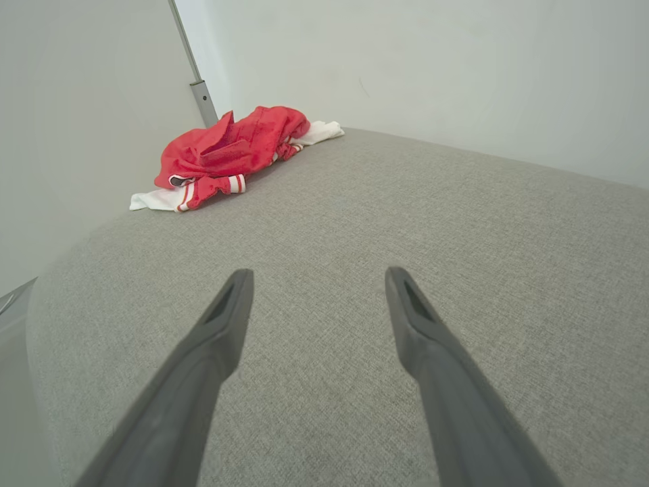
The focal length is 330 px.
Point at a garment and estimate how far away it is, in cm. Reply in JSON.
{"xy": [230, 149], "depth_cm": 36.9}
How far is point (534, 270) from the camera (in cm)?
21.0
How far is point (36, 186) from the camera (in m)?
0.793
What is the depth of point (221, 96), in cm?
100.3
